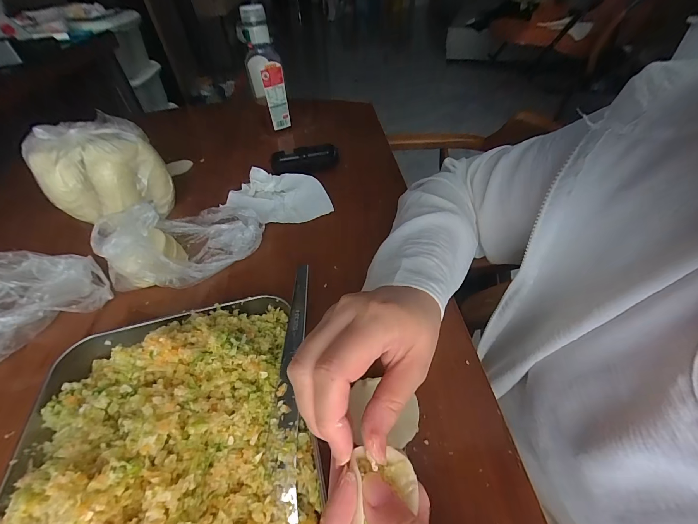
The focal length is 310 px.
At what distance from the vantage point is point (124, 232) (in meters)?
0.326

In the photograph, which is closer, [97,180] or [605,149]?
[605,149]

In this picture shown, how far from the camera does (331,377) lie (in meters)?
0.153

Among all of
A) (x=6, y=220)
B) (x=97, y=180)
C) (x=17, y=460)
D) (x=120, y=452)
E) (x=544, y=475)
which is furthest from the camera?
(x=6, y=220)

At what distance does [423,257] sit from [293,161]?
369 millimetres

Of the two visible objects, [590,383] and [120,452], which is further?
[590,383]

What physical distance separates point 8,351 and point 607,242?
0.549 meters

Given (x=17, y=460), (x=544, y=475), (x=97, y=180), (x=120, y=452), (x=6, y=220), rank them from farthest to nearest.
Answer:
(x=6, y=220) > (x=97, y=180) > (x=544, y=475) > (x=17, y=460) > (x=120, y=452)

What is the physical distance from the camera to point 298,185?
466 millimetres

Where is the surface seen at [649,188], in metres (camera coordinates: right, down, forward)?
(0.204, -0.050, 0.212)

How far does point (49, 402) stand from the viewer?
0.768 ft

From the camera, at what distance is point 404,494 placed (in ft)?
0.525

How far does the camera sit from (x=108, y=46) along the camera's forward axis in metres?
1.031

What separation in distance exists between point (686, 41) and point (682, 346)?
240.9 centimetres

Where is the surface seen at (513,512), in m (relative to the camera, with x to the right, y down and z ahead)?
(0.111, 0.169, 0.211)

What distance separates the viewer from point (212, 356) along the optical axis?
0.754 feet

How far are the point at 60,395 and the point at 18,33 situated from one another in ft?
4.158

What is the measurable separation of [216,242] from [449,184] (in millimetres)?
299

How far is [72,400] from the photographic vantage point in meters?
0.236

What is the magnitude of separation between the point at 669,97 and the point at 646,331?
0.511 ft

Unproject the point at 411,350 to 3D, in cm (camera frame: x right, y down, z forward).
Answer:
(3.9, 5.6, 19.6)

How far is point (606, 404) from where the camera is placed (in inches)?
9.19

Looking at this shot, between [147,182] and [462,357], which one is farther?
[147,182]
